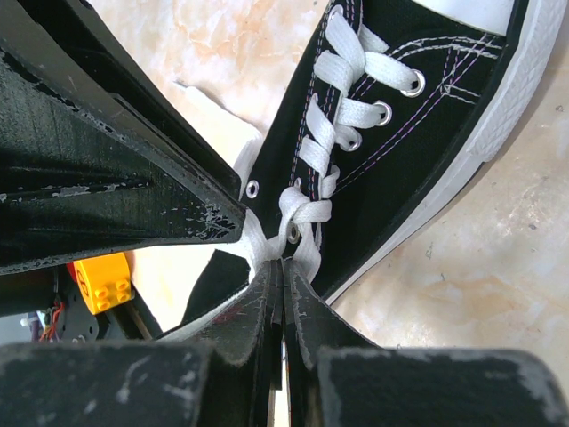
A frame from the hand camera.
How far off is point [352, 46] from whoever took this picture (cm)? Somewhere near 13.8 cm.
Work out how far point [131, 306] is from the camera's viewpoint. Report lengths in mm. Its depth is about 330 mm.
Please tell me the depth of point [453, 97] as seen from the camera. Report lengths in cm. 13.0 cm from the camera.
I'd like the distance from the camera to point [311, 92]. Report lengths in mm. Its depth is about 157 mm.
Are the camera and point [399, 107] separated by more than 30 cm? nope
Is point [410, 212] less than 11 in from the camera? yep
